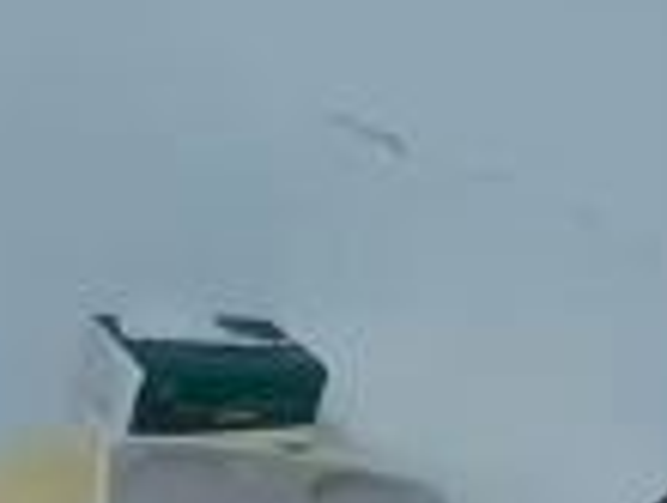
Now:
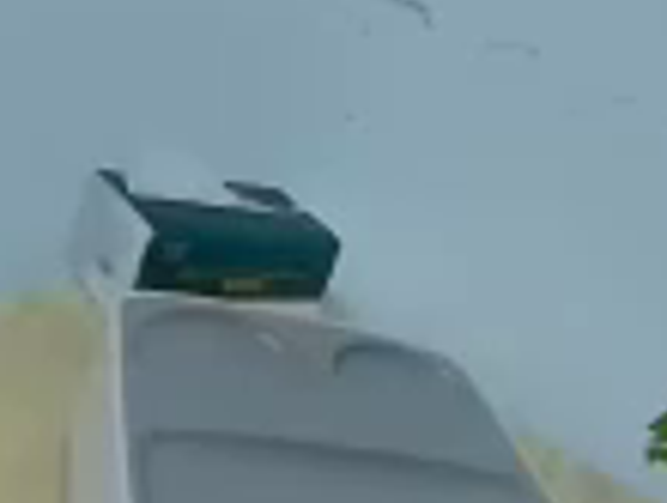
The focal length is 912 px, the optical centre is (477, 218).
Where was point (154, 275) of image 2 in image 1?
[147, 415]
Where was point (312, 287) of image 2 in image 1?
[302, 414]
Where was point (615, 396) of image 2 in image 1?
out of view
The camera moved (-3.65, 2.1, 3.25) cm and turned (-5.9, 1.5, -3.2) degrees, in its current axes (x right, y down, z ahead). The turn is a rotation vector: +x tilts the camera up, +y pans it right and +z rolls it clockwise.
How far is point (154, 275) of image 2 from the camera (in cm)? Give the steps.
Same point in image 1: (147, 415)
Lens distortion: too large to triangulate
Depth by eye ≈ 53.2 cm
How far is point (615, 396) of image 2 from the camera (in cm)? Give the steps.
Same point in image 1: out of view, so can't triangulate
Depth by eye ≈ 67.2 cm
